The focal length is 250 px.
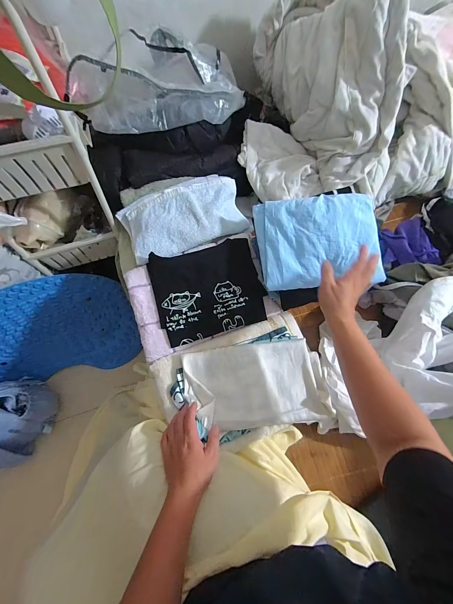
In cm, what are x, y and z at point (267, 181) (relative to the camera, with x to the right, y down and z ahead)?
(11.3, -33.3, 68.7)

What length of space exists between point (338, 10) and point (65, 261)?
900 mm

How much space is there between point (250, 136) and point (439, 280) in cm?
58.1

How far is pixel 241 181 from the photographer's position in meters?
0.722

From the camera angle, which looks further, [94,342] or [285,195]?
[94,342]

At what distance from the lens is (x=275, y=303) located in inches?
24.14

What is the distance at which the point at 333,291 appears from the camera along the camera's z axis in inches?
16.55

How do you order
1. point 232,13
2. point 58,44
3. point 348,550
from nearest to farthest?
point 348,550, point 58,44, point 232,13

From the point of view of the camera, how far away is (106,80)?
0.499m

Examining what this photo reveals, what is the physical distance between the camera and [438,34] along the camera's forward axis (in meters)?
0.653

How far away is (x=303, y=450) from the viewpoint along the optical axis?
540 mm

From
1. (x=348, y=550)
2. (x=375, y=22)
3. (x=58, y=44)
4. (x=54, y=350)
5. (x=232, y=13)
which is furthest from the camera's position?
(x=54, y=350)

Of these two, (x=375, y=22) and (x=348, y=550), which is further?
(x=375, y=22)

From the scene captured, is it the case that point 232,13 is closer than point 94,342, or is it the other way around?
point 232,13

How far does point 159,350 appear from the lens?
1.828 ft

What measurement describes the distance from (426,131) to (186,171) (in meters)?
0.604

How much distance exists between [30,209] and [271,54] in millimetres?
769

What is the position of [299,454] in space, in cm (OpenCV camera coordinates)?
(15.7, 32.9, 53.7)

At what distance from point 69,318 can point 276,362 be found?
737 millimetres

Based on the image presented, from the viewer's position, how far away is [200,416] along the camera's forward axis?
481 millimetres

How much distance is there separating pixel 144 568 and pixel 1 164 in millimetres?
723

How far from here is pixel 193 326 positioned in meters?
0.573

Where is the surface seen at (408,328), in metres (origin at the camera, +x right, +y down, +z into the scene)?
(0.361, 0.053, 0.493)
